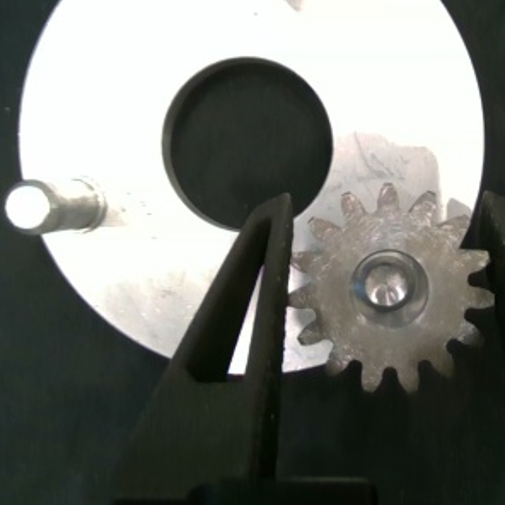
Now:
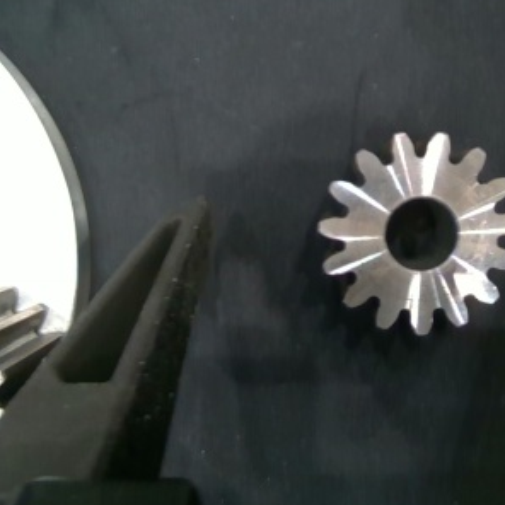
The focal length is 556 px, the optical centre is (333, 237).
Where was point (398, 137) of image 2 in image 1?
out of view
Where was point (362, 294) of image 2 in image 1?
out of view
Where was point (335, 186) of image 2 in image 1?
out of view
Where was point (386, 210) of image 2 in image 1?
out of view
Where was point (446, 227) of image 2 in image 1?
out of view
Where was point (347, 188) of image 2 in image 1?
out of view
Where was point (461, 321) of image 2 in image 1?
out of view
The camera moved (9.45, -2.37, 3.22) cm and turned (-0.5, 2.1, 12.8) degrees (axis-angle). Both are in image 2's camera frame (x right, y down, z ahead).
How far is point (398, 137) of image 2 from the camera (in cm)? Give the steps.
Match in image 1: out of view, so can't triangulate
Estimated depth ≈ 11.2 cm
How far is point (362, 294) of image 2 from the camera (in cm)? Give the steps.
Match in image 1: out of view, so can't triangulate
Estimated depth ≈ 11.4 cm
